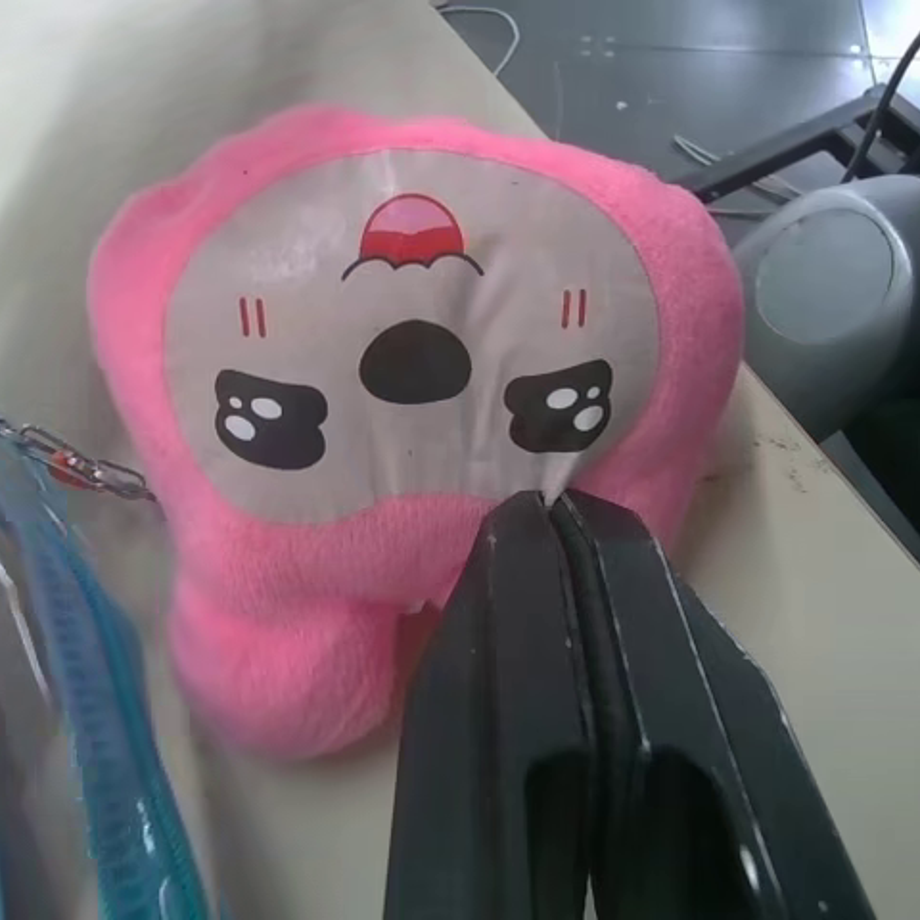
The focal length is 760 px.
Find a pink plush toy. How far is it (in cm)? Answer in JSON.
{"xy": [407, 384], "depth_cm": 9.8}
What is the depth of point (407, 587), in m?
0.105
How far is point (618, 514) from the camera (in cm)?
8.8
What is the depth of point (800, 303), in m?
0.309
